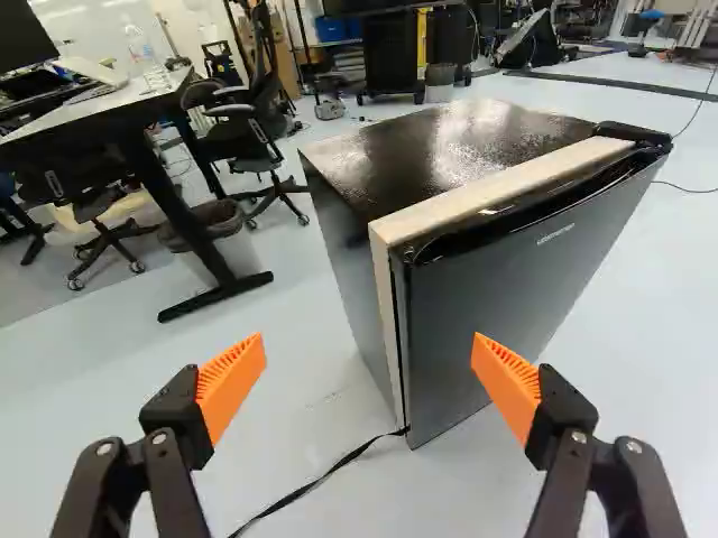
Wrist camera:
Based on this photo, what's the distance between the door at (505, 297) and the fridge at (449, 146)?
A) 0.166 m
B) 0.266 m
B)
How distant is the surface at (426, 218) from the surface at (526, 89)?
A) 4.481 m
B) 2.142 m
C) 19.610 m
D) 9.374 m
A)
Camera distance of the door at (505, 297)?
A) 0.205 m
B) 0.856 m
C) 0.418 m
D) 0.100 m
C)
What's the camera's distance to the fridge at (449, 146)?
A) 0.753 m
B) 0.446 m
B)
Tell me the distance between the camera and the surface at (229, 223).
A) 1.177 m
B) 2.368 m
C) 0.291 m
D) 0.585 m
A)
